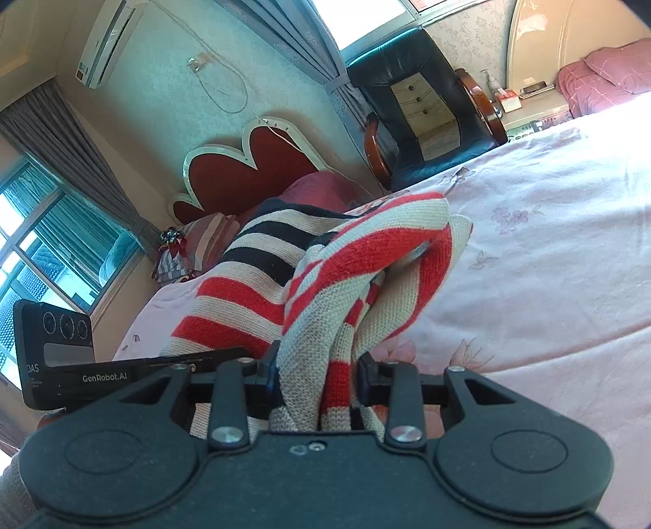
Operator: Relative to the surface at column 512, row 92, how far back does the surface at column 161, row 43 sit?
Robot: around 0.332 metres
Operator: distance from the surface at column 481, row 371 to the surface at column 83, row 263?
Robot: around 4.147 metres
Operator: farther from camera: the surface at column 83, row 263 or the surface at column 502, row 262?
Robot: the surface at column 83, row 263
Operator: Judging from the image, how far is the surface at column 502, row 262 from the surface at column 148, row 226?
Robot: around 2.533 metres
Operator: Quick one: depth of the surface at column 481, row 371?
Robot: around 0.197 metres
Operator: Checking: how far is the surface at column 552, row 351 from my camera right now?
Robot: around 0.164 metres
Operator: If you measured straight from the surface at column 552, row 351 to the surface at column 512, row 92 with a ruler, what would you get?
Robot: around 1.375 metres
Operator: Guess how far the surface at column 148, row 226 is from the lens.
Robot: around 2.194 metres
